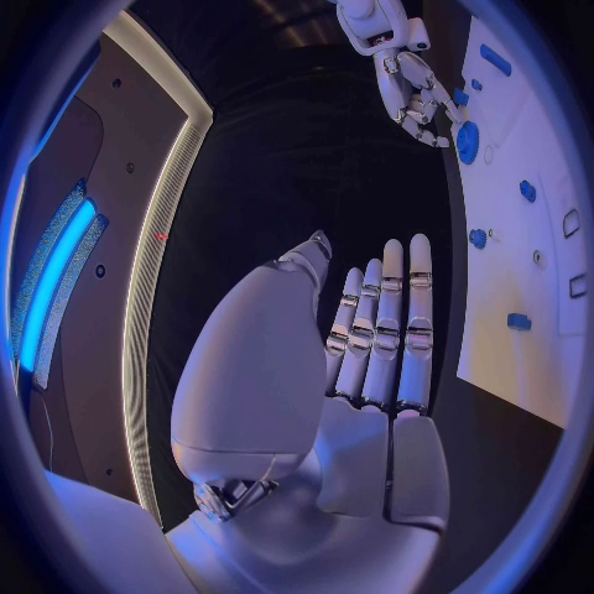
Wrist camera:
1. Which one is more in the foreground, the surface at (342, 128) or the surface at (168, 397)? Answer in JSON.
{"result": "surface at (342, 128)"}
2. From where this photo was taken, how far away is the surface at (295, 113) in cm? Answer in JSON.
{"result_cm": 73.1}
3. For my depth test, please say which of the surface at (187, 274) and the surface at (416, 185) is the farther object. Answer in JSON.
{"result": "surface at (187, 274)"}
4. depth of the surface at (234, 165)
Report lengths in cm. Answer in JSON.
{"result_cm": 83.1}
